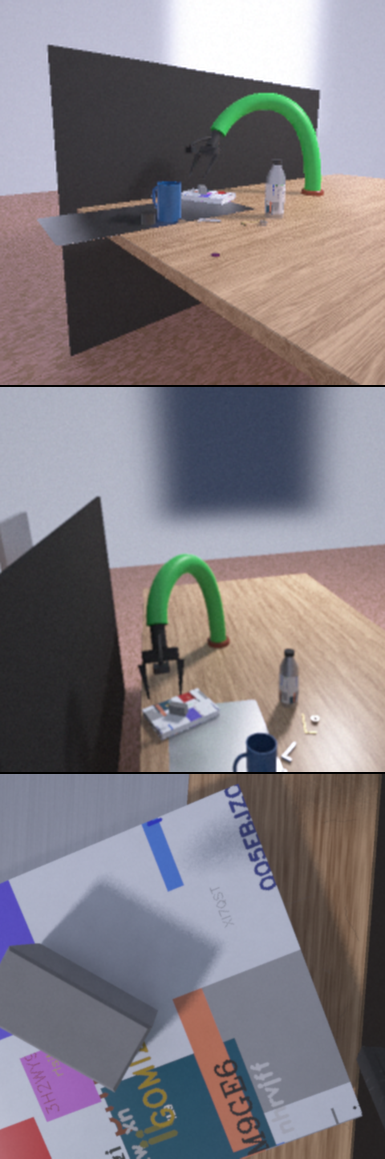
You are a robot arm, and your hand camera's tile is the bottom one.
> Is the fingertip distance to the book shorter than 100 mm? Return JSON.
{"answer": true}
> Is the block on the gripper's line, within 48 mm? Return JSON.
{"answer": true}
> How far must the jaws travel forward to reach the level of the block? In millimetres, please. Return JSON.
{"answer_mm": 27}
